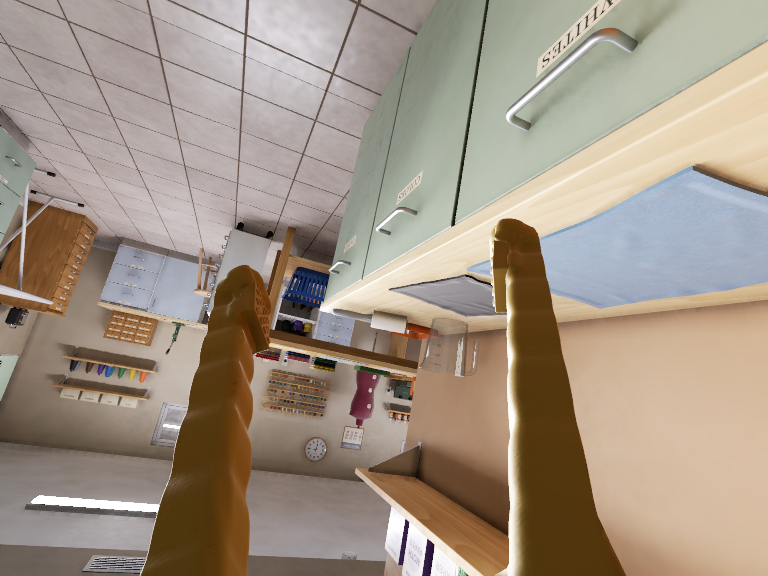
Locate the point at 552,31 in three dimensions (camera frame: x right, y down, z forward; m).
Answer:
(0.199, -0.303, 0.468)

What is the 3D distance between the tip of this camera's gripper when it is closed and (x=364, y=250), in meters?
0.86

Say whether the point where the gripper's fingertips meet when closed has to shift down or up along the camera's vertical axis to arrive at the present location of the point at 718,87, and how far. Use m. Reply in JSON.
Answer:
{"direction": "up", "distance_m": 0.122}

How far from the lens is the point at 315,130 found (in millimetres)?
1768

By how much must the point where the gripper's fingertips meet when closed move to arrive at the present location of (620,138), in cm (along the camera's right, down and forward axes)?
(19.6, -11.3, 15.0)

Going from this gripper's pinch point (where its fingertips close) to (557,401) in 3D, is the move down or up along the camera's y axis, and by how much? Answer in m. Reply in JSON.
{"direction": "down", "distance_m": 0.031}

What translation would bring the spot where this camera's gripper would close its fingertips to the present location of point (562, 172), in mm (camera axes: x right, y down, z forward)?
(174, -102, 205)

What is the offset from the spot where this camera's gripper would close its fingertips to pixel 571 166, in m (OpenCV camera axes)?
(0.178, -0.104, 0.195)

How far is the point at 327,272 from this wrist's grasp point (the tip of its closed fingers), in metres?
3.10

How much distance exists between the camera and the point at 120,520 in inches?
111.08

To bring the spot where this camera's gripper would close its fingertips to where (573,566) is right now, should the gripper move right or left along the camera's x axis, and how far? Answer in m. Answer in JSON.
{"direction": "right", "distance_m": 0.028}

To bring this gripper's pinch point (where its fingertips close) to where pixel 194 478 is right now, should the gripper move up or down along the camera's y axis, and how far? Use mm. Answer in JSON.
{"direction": "down", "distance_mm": 45}

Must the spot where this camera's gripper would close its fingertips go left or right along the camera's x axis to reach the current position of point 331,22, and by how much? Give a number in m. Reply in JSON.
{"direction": "left", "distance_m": 0.158}

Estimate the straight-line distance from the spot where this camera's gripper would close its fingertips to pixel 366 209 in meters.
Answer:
0.98

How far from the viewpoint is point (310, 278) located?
3.53 metres

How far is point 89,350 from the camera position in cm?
444.8

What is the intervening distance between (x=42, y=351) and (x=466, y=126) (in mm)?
5387

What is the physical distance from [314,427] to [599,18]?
535.4 centimetres

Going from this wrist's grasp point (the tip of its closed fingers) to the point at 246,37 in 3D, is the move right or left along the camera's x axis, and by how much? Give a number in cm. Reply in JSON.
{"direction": "left", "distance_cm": 46.1}

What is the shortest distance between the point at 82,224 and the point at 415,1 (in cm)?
393.5
